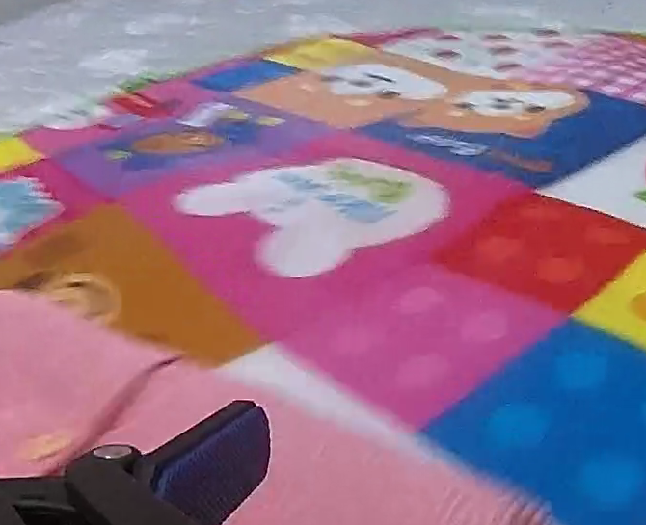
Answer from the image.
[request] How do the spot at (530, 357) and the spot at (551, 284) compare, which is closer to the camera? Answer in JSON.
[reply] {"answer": "spot at (530, 357)"}
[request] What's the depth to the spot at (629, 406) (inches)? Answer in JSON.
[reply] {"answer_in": 10.0}
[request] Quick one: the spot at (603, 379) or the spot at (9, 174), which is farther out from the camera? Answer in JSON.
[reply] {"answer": "spot at (9, 174)"}
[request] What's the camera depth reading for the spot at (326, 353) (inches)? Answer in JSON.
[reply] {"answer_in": 12.6}
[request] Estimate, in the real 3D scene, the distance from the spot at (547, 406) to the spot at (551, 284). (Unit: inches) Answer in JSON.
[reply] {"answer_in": 3.5}
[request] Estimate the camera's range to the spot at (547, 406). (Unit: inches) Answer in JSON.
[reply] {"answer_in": 10.4}
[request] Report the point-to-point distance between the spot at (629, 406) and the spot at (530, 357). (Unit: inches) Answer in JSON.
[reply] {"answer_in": 2.0}
